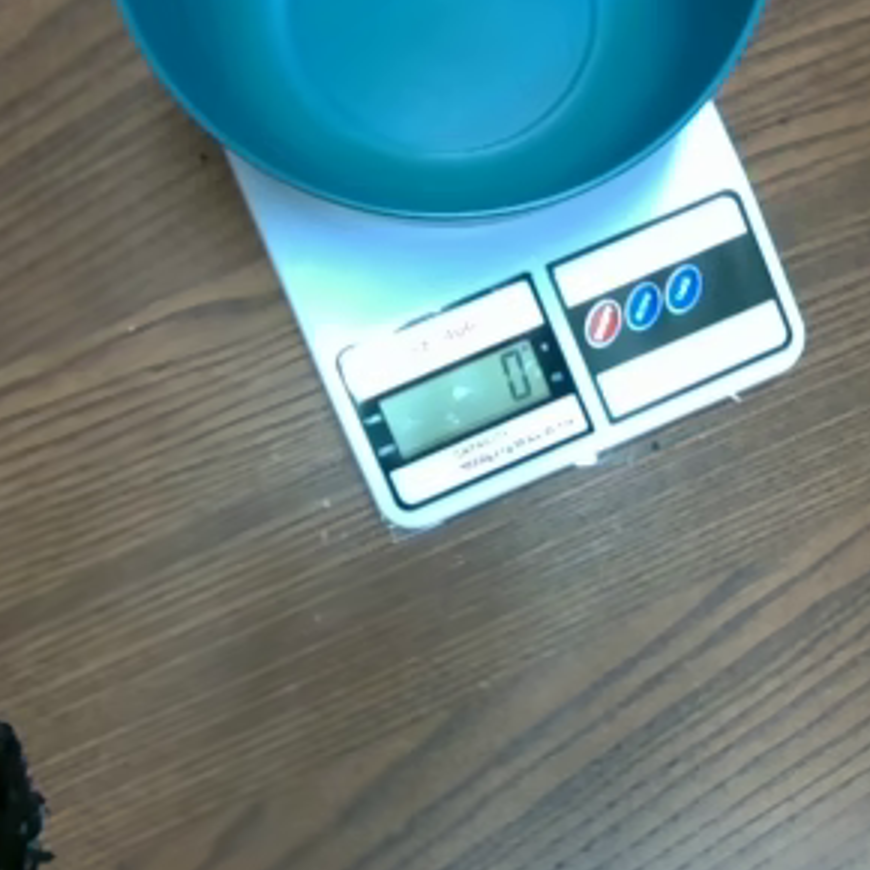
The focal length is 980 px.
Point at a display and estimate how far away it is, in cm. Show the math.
Position in the image: (469, 397)
Edge pixels: (391, 430), (541, 368)
Size in pixels = √((541 − 391)² + (430 − 368)²) = 162 px
True size ≈ 5.2 cm
Distance from the camera = focal length × true size ÷ size in pixels = 980 × 5.2 ÷ 162 = 31.5 cm
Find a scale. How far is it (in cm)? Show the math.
Position in the image: (523, 337)
Edge pixels: (312, 351), (747, 180)
Size in pixels = √((747 − 312)² + (351 − 180)²) = 467 px
True size ≈ 15.2 cm
Distance from the camera = focal length × true size ÷ size in pixels = 980 × 15.2 ÷ 467 = 31.9 cm
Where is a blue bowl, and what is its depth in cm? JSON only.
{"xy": [442, 52], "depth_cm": 31.0}
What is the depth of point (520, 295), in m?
0.312
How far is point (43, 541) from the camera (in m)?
0.320
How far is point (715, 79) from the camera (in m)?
0.237
